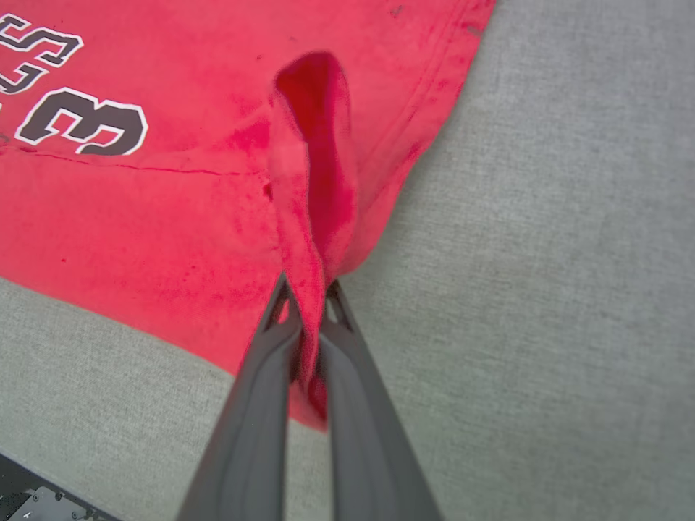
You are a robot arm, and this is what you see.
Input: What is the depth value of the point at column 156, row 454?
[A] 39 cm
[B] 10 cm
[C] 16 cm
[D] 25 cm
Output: C
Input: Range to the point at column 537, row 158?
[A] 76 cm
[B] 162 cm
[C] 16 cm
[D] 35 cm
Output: C
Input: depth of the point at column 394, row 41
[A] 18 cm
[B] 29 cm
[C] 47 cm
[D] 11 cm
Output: A
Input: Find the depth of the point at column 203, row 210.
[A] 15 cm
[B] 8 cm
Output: A
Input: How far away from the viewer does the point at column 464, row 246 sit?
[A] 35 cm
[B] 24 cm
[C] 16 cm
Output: C
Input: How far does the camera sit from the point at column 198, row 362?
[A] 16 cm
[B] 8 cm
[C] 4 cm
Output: A
